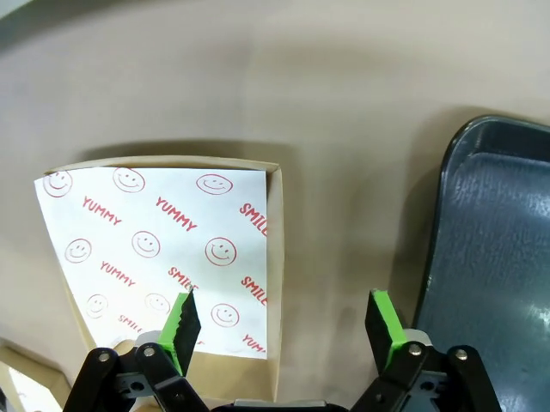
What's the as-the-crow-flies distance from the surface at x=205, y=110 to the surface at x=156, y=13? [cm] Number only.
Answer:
6.7
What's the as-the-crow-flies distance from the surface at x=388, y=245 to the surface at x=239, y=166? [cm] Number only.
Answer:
9.1
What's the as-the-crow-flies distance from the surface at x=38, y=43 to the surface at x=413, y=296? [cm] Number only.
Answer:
30.1
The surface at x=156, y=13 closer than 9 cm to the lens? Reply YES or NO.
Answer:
NO
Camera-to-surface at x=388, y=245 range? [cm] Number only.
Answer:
16.4
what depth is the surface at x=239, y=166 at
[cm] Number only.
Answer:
15.4
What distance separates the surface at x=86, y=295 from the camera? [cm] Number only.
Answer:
16.7
